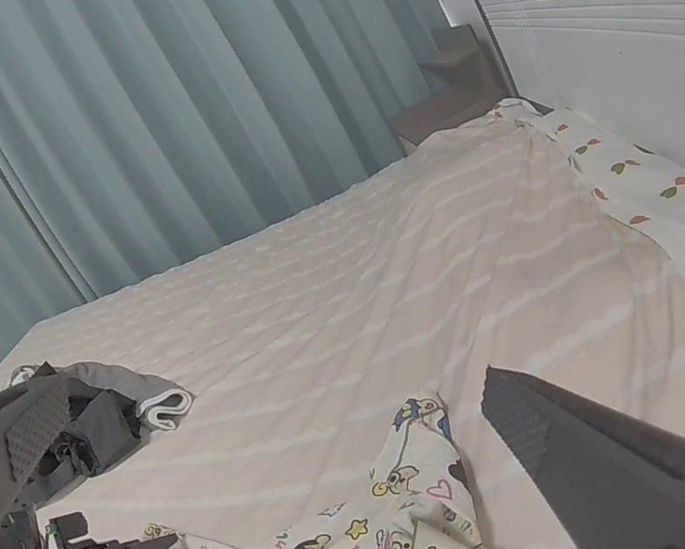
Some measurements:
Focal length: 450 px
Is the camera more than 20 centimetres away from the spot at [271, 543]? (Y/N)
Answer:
Y.
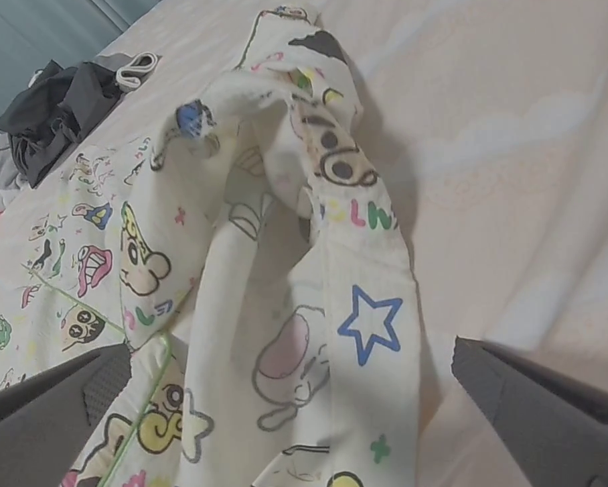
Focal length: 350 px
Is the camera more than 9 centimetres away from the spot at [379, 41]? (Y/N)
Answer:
Y.
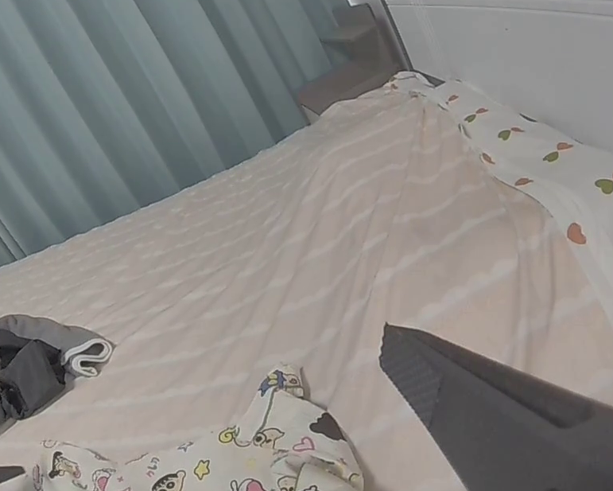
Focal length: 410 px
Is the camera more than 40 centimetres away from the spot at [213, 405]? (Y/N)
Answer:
Y.
